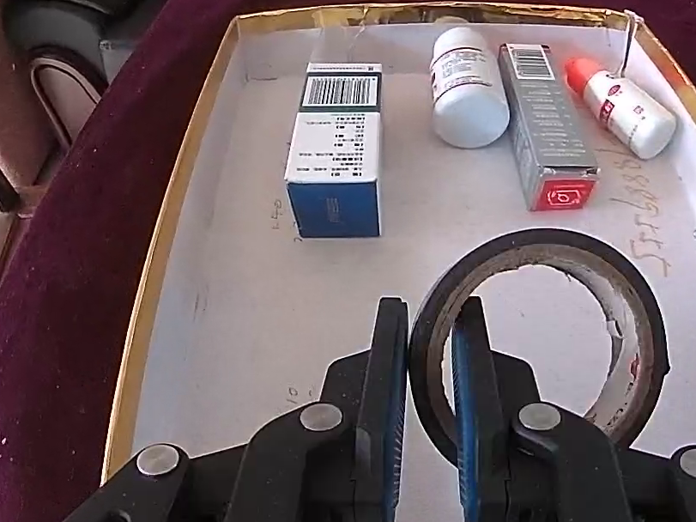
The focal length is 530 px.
Operator: which is deeper the red-capped bottle near (623,109) or the black tape roll
Robot: red-capped bottle
Operator: Can you estimate how wide the blue-and-white box actually is? Answer in cm. Number only.
Robot: 3.6
Operator: Tell me the distance from the viewpoint to the grey carton. Answer in cm. Number only.
Robot: 22.5
Operator: In three-dimensional space, how far apart are the black tape roll near (627,314) and the grey carton near (547,125)? Answer in cm. Number only.
Robot: 12.7
Operator: How far away from the viewer does the white bottle near (465,95) sit? Answer in cm. Number only.
Robot: 22.9
